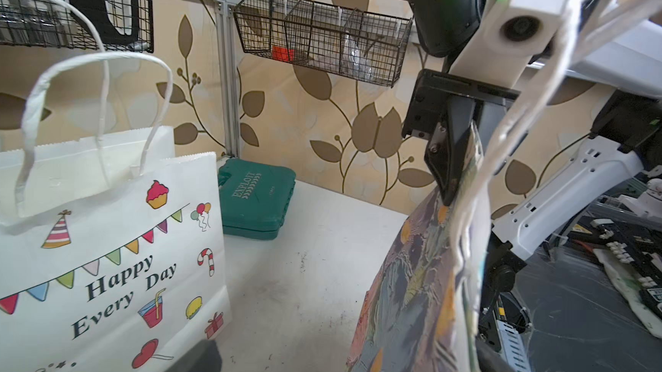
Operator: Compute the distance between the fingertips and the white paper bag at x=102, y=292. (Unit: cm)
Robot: 23cm
